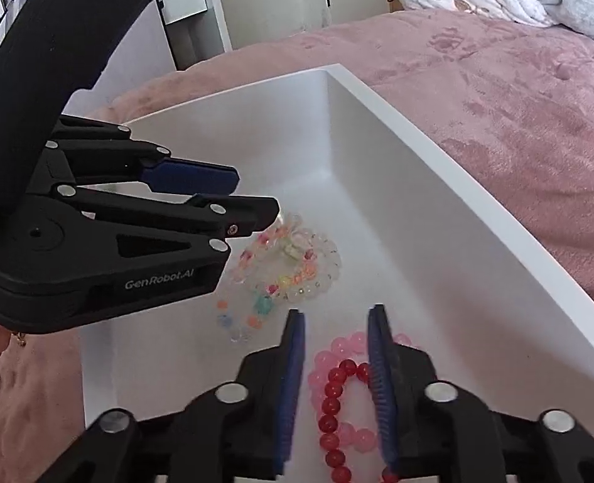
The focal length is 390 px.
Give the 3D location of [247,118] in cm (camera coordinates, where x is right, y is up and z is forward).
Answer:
(-3.8, 9.2, 28.0)

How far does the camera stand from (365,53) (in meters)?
0.470

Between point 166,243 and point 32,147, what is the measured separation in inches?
2.29

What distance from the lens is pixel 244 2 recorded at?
1.961 m

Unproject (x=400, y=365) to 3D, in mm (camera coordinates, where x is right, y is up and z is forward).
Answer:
(25, -31, 90)

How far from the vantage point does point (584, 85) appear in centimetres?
38.8

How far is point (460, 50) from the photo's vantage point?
0.482 m

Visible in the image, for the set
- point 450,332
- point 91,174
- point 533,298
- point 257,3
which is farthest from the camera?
point 257,3

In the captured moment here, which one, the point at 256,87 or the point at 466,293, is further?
the point at 256,87

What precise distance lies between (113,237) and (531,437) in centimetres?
12.1

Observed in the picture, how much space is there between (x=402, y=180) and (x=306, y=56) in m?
0.338

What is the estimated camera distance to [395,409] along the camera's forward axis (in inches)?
3.03

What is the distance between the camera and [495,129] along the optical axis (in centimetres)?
34.7

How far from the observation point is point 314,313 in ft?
0.799

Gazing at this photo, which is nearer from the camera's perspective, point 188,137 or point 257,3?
point 188,137

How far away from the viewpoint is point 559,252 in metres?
0.237

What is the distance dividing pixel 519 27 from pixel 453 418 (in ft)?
2.434
